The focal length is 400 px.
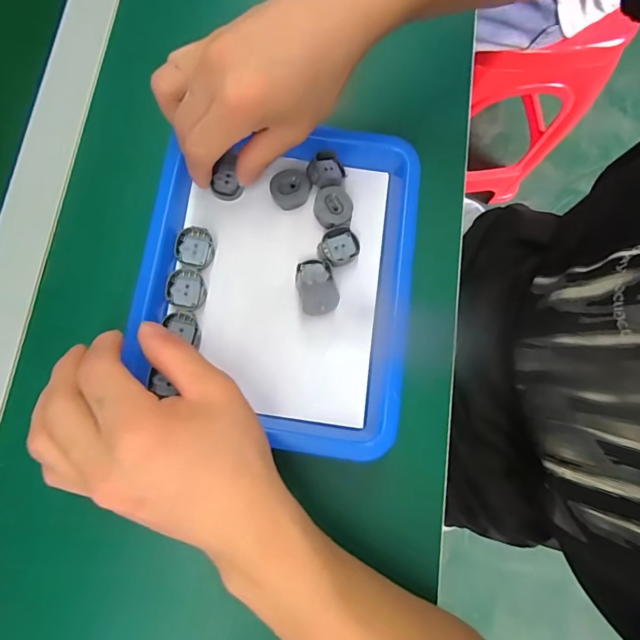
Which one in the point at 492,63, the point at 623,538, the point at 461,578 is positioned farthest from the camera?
the point at 461,578

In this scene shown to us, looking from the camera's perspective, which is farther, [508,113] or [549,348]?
[508,113]

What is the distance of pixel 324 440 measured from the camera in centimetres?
25.1

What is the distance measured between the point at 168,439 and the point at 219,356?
0.349ft

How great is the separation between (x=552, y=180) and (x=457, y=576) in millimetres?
1107

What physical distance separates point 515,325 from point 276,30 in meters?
0.325

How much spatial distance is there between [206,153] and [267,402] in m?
0.162

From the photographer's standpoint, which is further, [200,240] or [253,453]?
[200,240]

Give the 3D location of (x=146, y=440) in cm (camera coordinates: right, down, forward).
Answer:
(-7.2, 4.9, 16.3)

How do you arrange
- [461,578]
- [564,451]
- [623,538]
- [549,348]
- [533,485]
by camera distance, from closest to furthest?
[623,538], [564,451], [549,348], [533,485], [461,578]

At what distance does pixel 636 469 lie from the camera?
0.232m

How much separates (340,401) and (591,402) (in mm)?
155

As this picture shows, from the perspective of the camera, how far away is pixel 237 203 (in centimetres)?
28.4

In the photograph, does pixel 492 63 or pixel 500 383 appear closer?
pixel 500 383

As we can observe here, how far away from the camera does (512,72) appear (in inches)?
26.59

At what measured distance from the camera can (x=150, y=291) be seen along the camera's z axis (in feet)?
0.902

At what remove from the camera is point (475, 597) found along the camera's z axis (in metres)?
1.090

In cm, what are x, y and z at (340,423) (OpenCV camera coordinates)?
(1.2, 6.7, 27.1)

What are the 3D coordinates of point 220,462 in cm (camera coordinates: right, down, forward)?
(-4.5, 6.2, 17.9)

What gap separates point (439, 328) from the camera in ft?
1.177

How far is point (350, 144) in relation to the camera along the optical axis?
0.917 ft

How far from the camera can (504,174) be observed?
0.970 metres
